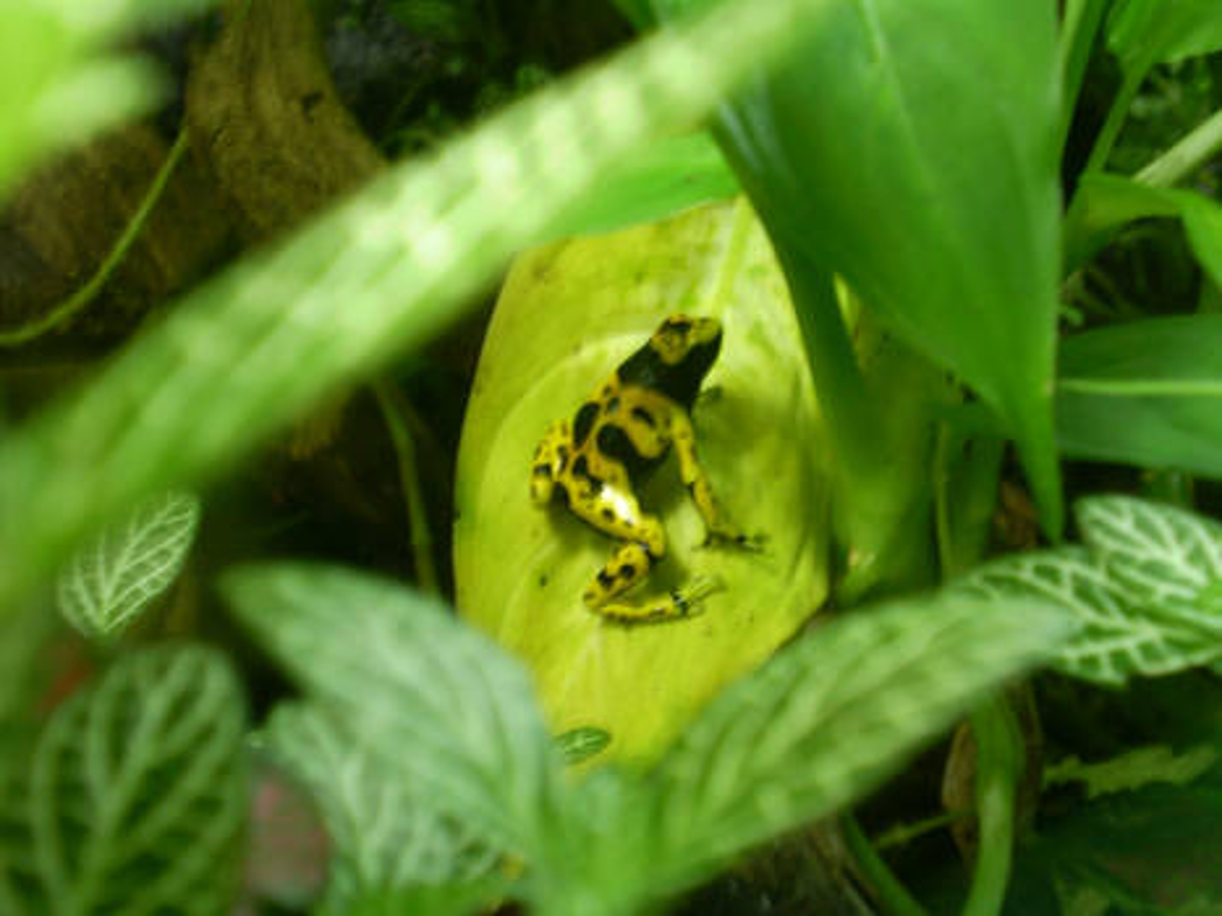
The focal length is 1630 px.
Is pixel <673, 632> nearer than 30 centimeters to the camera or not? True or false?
True.
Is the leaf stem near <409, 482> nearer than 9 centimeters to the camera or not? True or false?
False.
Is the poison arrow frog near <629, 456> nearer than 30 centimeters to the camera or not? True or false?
True.
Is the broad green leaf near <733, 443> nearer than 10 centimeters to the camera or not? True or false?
False.
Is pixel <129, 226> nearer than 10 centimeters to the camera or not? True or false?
False.
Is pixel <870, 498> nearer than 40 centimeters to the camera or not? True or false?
True.
